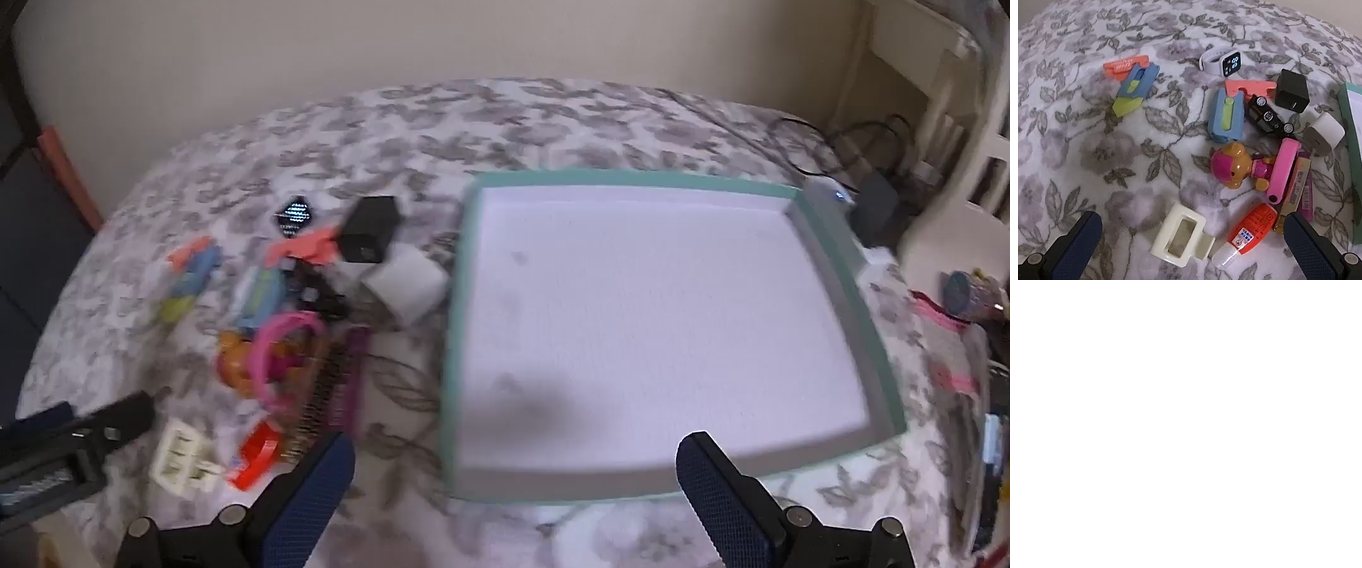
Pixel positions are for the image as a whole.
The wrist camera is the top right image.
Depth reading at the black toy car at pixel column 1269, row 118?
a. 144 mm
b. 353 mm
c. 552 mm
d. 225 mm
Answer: d. 225 mm
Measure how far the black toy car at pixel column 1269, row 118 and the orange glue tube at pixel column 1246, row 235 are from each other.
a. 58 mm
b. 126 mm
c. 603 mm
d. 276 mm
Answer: b. 126 mm
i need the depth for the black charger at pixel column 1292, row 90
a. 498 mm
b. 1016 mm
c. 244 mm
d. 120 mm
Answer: c. 244 mm
